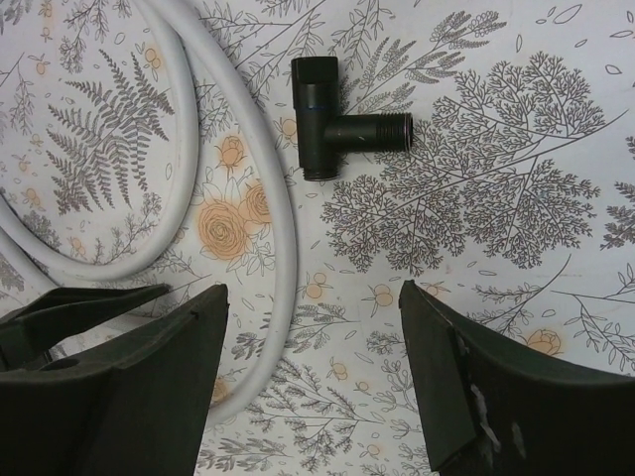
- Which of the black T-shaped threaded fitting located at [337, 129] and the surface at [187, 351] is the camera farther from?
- Out of the black T-shaped threaded fitting located at [337, 129] and the surface at [187, 351], the one further from the camera is the black T-shaped threaded fitting located at [337, 129].
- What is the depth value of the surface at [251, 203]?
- The distance from the camera to the surface at [251, 203] is 26.0 cm.
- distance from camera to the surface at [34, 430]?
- In this image, the depth of the surface at [34, 430] is roughly 5.3 cm.
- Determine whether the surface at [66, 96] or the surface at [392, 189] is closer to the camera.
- The nearer to the camera, of the surface at [66, 96] and the surface at [392, 189], is the surface at [392, 189].
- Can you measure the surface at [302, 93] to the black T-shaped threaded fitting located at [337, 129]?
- Measured point to point, the surface at [302, 93] and the black T-shaped threaded fitting located at [337, 129] are 2.6 cm apart.
